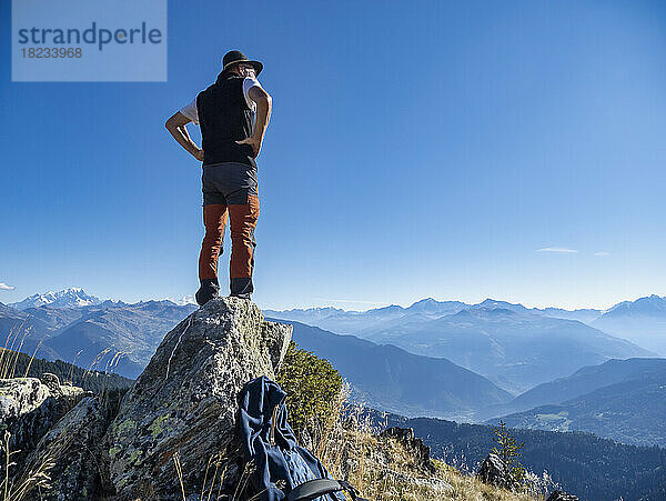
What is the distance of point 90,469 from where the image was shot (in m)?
3.93

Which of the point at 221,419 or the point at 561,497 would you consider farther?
the point at 561,497

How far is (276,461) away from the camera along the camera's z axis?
350 cm

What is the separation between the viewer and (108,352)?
5.20 metres

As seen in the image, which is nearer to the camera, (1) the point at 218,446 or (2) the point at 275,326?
(1) the point at 218,446

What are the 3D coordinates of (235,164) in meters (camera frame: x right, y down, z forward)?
(-1.19, -1.05, 5.04)

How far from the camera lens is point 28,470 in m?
3.79

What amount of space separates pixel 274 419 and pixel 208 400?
65 centimetres

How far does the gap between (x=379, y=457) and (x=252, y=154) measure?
727 cm

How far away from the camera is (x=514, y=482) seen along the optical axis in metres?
12.7

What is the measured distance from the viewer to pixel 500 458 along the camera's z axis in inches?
594

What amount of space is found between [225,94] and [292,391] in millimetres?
4301

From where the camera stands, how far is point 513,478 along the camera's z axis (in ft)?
42.5

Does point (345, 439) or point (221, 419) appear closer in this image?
point (221, 419)

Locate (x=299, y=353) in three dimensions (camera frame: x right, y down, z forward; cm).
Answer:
(-59, 179, 715)

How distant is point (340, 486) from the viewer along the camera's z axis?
10.7 feet

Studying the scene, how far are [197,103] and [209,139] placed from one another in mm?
561

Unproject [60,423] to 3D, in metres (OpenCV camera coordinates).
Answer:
(-2.78, 1.77, 4.20)

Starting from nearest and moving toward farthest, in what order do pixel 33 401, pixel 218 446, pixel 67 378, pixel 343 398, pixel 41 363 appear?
pixel 218 446, pixel 33 401, pixel 67 378, pixel 343 398, pixel 41 363

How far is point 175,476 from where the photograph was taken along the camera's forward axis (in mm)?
3697

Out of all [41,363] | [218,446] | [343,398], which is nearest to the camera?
[218,446]

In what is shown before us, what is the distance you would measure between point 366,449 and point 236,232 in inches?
241

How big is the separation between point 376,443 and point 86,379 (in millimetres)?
7199
